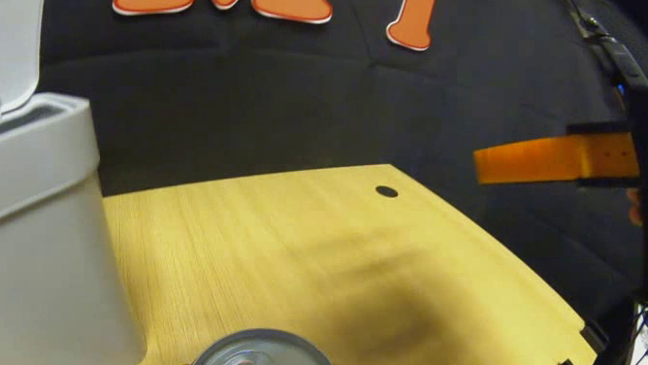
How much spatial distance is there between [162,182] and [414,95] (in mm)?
652

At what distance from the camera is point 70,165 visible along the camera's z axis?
5.73 inches

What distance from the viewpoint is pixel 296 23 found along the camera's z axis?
1.639ft

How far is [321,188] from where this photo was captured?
2.248 ft

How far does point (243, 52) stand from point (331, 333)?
51.5 centimetres

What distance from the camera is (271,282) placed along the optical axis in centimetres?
40.8

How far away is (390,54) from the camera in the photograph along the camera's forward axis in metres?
0.646

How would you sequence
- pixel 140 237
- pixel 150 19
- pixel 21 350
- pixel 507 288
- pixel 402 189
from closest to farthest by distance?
pixel 21 350 → pixel 150 19 → pixel 140 237 → pixel 507 288 → pixel 402 189

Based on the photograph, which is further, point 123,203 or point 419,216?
point 419,216

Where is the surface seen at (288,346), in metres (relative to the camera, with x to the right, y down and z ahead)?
(-0.012, 0.076, 0.112)

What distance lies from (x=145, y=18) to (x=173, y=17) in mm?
44

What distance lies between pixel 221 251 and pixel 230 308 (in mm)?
119

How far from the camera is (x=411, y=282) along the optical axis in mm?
460

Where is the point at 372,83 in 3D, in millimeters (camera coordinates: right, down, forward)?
(118, -257, 680)

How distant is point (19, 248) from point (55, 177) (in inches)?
2.35

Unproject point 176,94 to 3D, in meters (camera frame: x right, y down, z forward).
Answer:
(-0.241, -0.183, 0.474)

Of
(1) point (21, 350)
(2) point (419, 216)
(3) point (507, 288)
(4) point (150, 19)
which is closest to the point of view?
(1) point (21, 350)

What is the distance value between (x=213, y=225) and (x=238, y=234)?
49mm

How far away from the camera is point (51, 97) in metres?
0.219

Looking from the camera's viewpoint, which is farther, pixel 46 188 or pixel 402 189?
pixel 402 189

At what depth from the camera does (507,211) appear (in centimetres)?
97.3

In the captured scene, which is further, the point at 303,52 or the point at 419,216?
the point at 419,216

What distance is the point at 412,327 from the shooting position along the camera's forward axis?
0.377m
